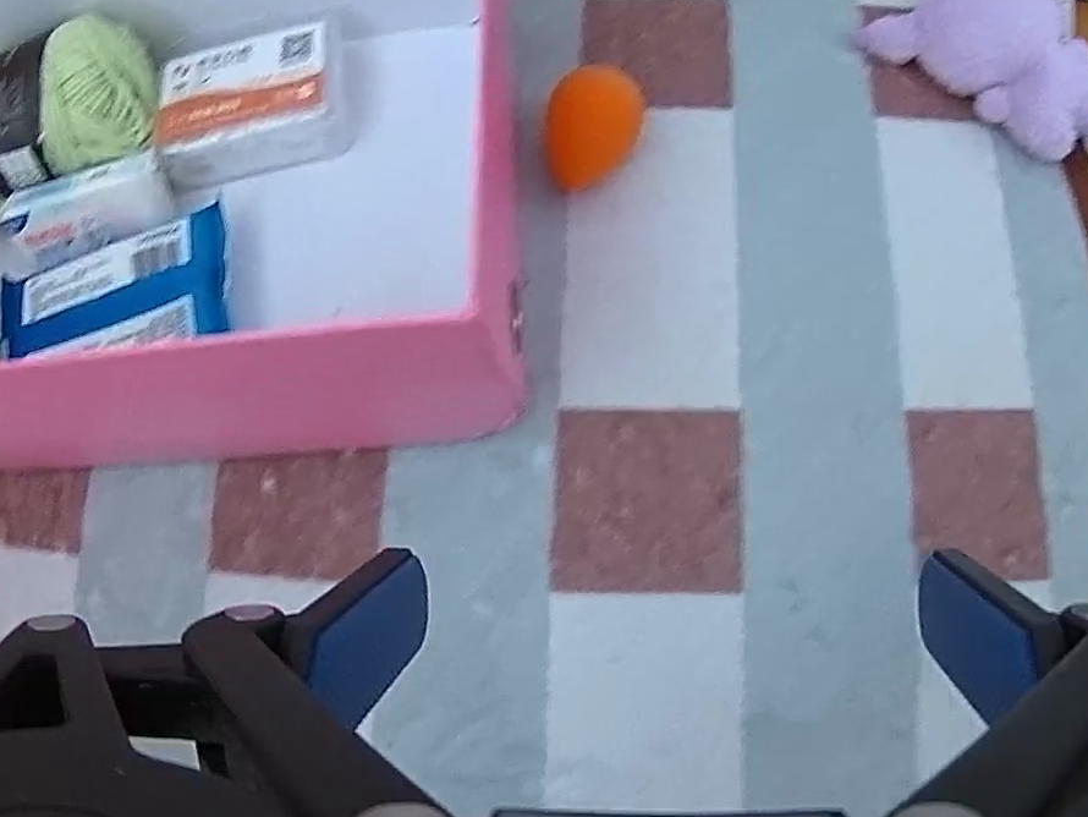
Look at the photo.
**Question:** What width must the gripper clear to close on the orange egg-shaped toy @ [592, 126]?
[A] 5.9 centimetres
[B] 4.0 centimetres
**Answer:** B

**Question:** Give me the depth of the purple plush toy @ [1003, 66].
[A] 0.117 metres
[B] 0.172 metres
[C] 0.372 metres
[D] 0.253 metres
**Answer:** C

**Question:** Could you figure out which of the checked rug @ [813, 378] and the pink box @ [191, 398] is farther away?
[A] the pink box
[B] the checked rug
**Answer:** B

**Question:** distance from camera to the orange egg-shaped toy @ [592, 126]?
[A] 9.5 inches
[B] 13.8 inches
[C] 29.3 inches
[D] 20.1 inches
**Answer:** B

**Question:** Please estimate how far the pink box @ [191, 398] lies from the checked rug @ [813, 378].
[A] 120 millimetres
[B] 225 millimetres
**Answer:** B

